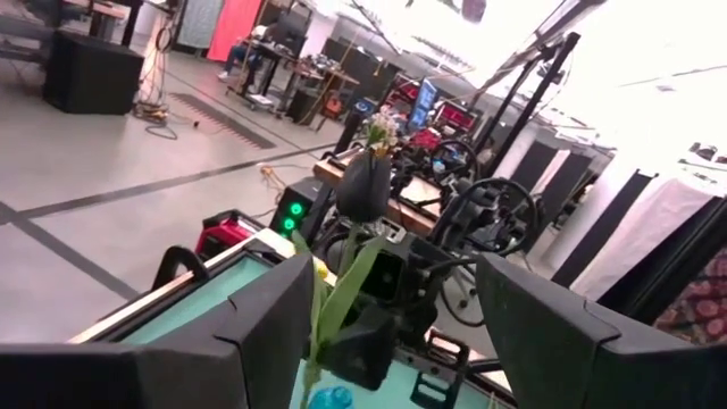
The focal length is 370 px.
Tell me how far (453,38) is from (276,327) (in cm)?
571.0

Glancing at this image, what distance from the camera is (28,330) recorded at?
1311 mm

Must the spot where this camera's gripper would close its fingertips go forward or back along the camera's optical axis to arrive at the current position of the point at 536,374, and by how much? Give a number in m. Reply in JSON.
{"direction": "back", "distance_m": 0.034}

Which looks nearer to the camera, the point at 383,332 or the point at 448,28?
the point at 383,332

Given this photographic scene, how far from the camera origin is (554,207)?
198.26 inches

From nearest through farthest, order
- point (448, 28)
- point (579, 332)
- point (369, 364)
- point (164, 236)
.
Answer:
point (579, 332)
point (369, 364)
point (164, 236)
point (448, 28)

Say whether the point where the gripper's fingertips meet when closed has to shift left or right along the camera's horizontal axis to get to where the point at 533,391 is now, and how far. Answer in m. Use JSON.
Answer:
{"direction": "right", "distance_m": 0.025}

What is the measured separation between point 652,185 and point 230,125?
4.553 m

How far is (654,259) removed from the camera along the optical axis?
3.074 metres

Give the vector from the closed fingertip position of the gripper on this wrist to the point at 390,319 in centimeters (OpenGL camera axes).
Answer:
(0.9, -6.9, -18.1)

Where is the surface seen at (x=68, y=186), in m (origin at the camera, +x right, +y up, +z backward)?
(-1.722, 0.120, -2.110)

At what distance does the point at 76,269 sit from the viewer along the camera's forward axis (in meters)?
1.635

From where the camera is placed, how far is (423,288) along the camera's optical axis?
343mm

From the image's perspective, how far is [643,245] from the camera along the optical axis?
3.211m

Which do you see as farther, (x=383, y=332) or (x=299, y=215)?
(x=299, y=215)

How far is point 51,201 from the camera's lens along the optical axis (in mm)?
1942

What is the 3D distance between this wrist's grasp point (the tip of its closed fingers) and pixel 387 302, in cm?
21.8

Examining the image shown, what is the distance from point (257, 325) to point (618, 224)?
15.361 feet

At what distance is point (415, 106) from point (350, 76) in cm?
278.7

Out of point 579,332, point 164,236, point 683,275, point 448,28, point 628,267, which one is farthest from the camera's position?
point 448,28

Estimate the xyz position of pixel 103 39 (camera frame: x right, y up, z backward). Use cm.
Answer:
(-228.1, 146.7, -317.1)

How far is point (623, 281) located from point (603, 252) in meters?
0.358

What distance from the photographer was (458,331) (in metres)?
2.809

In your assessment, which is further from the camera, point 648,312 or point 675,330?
point 675,330

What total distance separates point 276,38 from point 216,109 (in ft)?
5.444

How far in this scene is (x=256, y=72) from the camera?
5722 millimetres

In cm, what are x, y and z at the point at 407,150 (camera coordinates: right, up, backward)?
(24.3, 33.4, -216.1)
